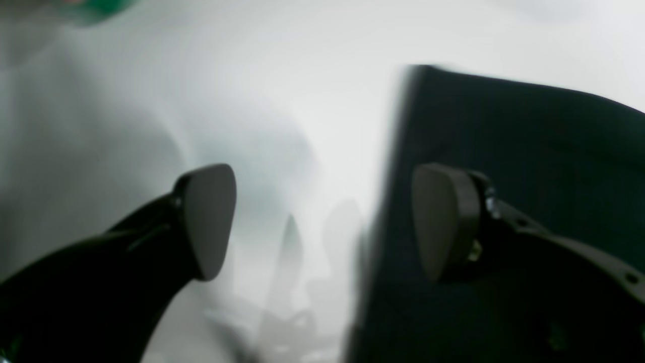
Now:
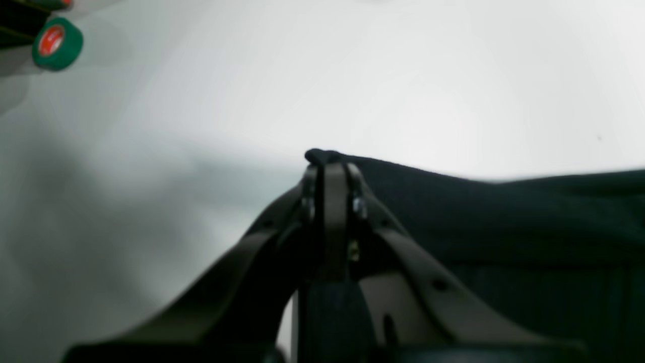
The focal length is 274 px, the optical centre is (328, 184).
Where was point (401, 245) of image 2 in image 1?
on the gripper
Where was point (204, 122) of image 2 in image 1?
[276, 140]
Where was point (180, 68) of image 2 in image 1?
[255, 60]
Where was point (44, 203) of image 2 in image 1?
[54, 194]
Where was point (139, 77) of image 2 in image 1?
[200, 58]
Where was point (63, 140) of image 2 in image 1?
[89, 119]
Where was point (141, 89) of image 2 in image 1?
[201, 75]
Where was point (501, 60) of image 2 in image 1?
out of view
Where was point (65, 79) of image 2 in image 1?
[103, 37]
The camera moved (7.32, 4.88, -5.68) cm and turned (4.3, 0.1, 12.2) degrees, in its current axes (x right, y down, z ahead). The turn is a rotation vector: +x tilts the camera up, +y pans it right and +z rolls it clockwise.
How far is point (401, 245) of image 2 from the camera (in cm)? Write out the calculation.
Match in image 1: it moves with the camera, so can't triangulate
Depth by eye ≈ 7.6 cm
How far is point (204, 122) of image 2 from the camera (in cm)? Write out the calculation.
Match in image 1: (276, 140)
Lens distortion: small
With the camera's turn undone = (276, 140) rotated by (-4.3, -0.1, -12.2) degrees = (270, 173)
Disparity in x = 270 - 204 = 66 px
Pixels from centre = 270 - 328 = -58 px
Depth = (focal length · move right - pixels from centre · move ahead) / disparity = (274 · 7.32 - (-58) · (-5.68)) / 66 = (2005.68 - 329.44) / 66 = 1676.24 / 66 = 25.4 cm
